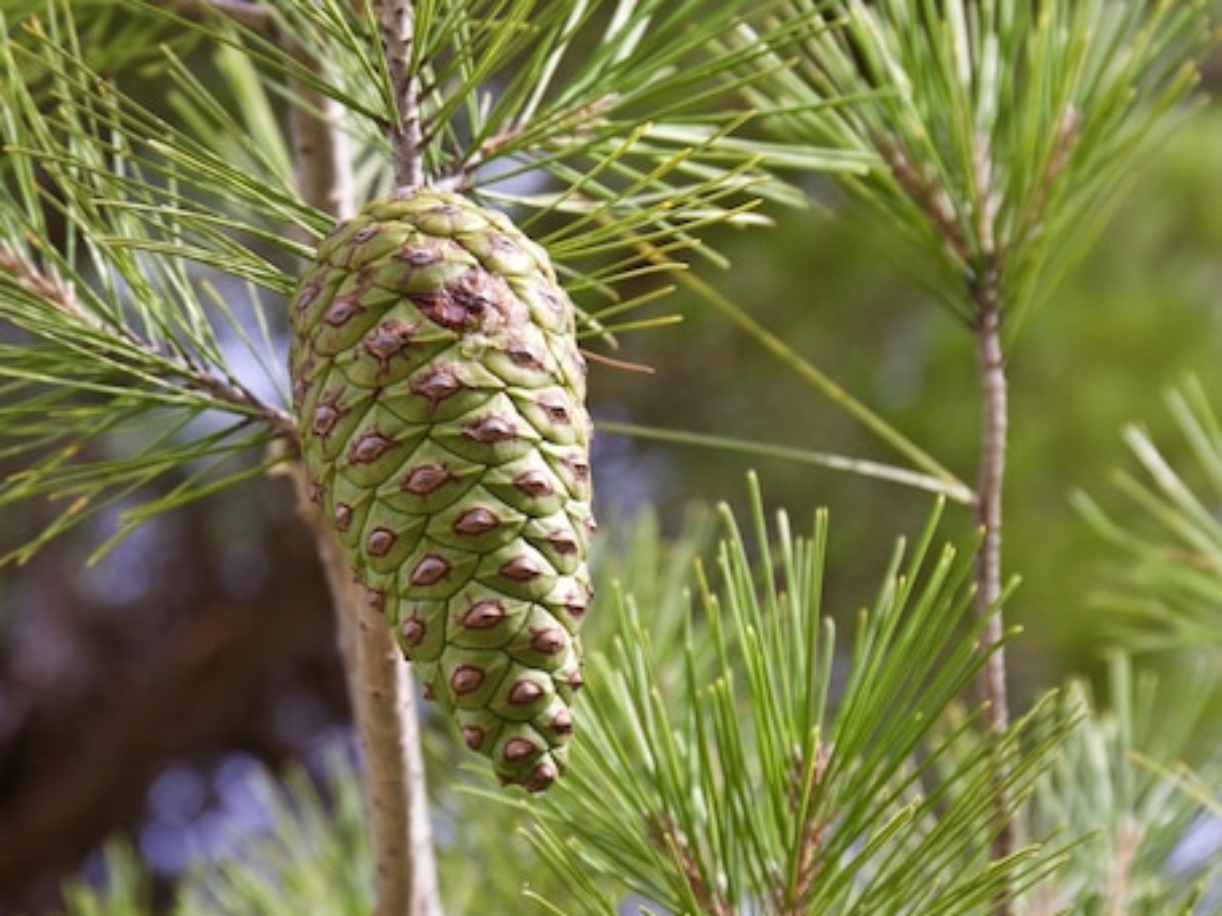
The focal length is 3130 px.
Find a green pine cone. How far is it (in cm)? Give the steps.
Position in the image: (457, 460)
Edge pixels: (398, 197), (527, 788)
Apparent size = √((527 - 398)² + (788 - 197)²) = 605 px
Actual size ≈ 9.8 cm
Distance = focal length · actual size / apparent size = 3130 · 9.8 / 605 = 50.7 cm
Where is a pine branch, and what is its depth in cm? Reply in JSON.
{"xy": [995, 543], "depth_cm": 62.0}
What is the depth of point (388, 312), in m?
0.51
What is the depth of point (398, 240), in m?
0.51
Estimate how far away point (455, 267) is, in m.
0.51
